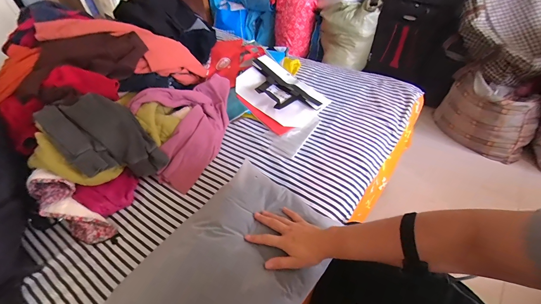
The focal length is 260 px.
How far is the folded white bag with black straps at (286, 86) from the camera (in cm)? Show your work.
Endpoints: (245, 70), (313, 118)
True size: about 32.0 cm
Size in pixels = sqrt((313 - 245)^2 + (118 - 70)^2) = 83 px
Depth = focal length * true size / size in pixels = 260 * 32.0 / 83 = 100.2 cm
